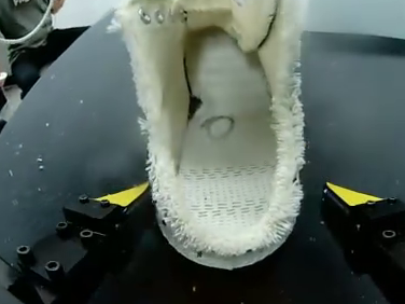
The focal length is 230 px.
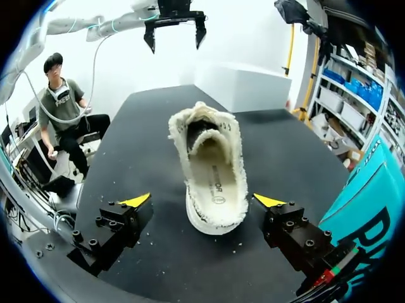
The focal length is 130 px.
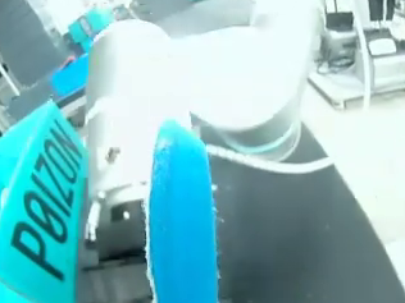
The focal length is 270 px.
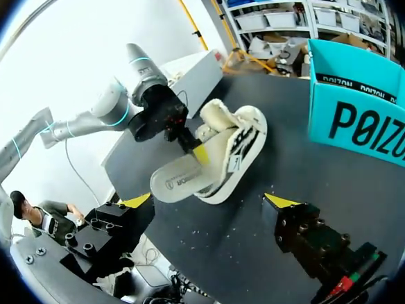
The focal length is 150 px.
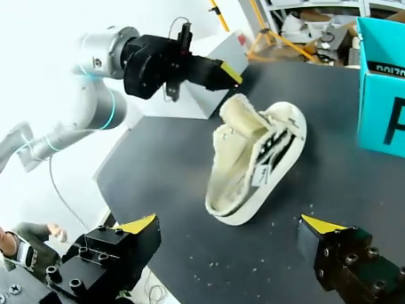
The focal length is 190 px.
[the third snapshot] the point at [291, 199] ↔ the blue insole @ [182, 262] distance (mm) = 302
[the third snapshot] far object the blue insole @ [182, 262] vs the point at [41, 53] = point at [41, 53]
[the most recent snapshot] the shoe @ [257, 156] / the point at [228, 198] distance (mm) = 93
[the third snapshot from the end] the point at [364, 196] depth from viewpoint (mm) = 1064
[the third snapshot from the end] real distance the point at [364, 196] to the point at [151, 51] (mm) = 1157
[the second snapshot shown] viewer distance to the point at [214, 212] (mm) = 136
